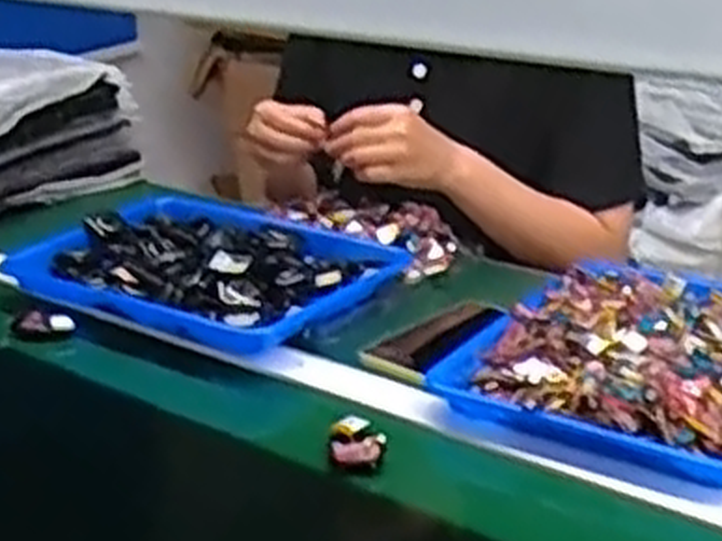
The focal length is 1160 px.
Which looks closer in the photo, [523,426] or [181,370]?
[523,426]

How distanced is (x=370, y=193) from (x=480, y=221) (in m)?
0.11

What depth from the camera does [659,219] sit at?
5.429 feet

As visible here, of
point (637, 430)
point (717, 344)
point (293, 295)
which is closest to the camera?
point (637, 430)

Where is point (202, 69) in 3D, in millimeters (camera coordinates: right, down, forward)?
(-333, -416, 2456)

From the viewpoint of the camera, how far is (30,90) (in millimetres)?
1232

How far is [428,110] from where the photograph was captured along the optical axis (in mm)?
1245

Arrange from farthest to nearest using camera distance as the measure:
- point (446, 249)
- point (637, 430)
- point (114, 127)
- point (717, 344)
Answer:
point (114, 127) > point (446, 249) > point (717, 344) > point (637, 430)

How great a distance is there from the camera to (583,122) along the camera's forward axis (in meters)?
1.19

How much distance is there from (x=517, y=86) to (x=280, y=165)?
10.24 inches

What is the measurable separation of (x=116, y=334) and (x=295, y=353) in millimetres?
168

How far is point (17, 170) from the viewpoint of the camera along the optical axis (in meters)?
1.27

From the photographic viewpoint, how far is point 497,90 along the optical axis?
124.4 cm

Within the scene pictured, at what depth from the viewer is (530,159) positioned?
124.0cm

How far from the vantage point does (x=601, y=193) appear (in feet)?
3.98

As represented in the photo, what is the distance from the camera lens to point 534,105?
1.25 meters

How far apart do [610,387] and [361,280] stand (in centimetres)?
28.4

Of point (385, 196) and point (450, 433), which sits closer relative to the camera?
point (450, 433)

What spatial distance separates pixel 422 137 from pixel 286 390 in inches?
11.84

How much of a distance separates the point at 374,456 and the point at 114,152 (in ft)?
2.32

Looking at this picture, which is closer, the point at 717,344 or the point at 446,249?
the point at 717,344

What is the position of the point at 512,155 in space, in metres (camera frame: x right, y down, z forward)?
(0.157, -0.119, 1.252)

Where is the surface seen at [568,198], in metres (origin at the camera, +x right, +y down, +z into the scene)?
(0.204, -0.069, 1.178)
